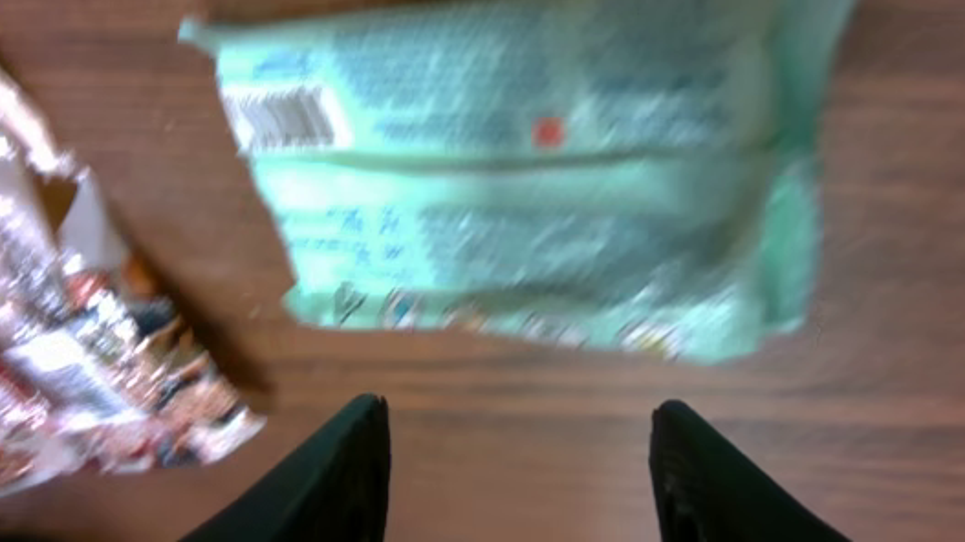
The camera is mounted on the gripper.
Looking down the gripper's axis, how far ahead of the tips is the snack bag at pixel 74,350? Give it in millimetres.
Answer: Something like 70 millimetres.
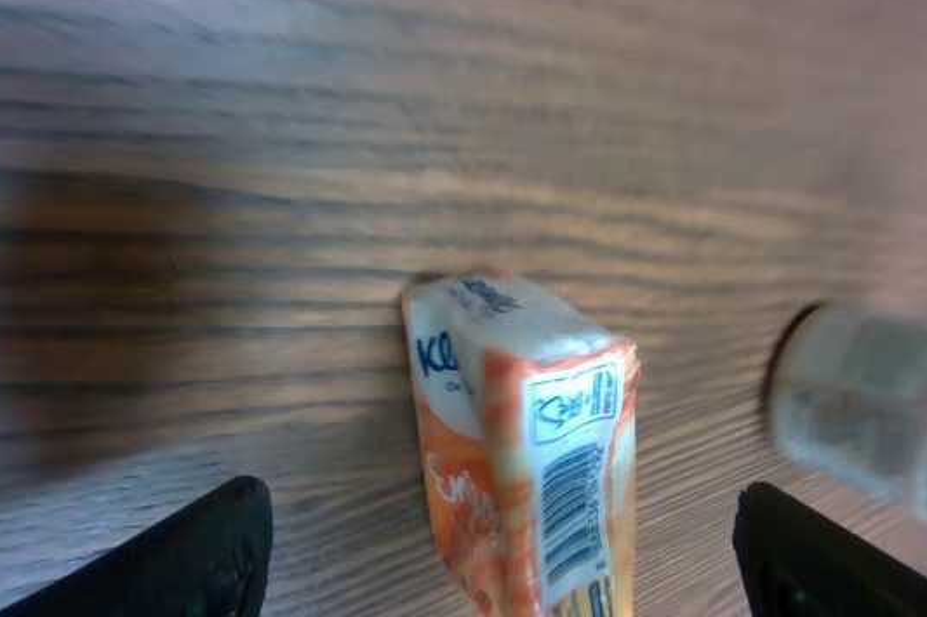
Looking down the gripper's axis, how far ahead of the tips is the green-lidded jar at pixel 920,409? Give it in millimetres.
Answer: Something like 75 millimetres.
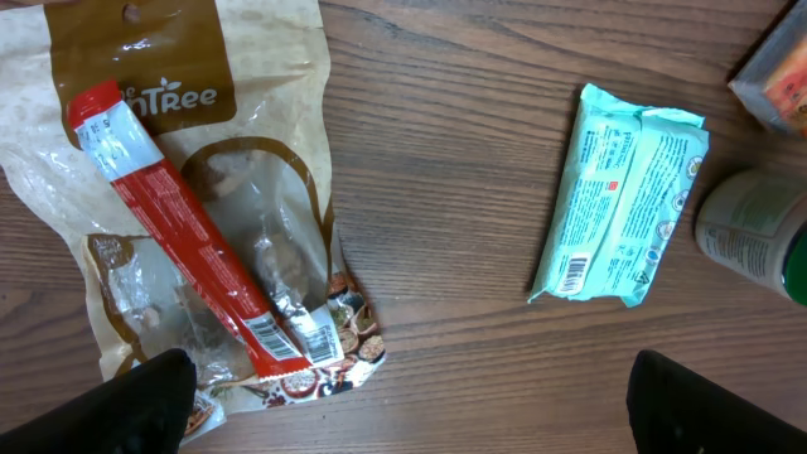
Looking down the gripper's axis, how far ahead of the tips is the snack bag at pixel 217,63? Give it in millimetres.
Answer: Something like 120 millimetres.
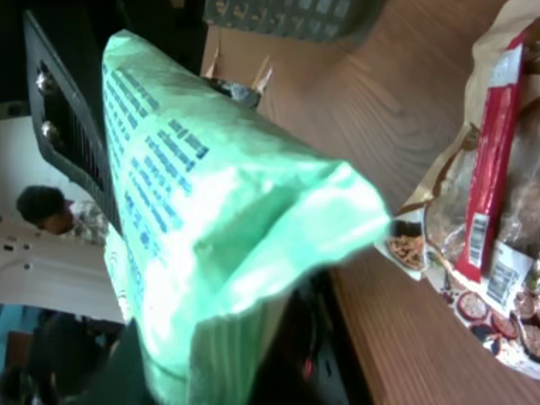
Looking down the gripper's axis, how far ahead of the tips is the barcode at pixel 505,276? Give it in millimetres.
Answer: Something like 142 millimetres.
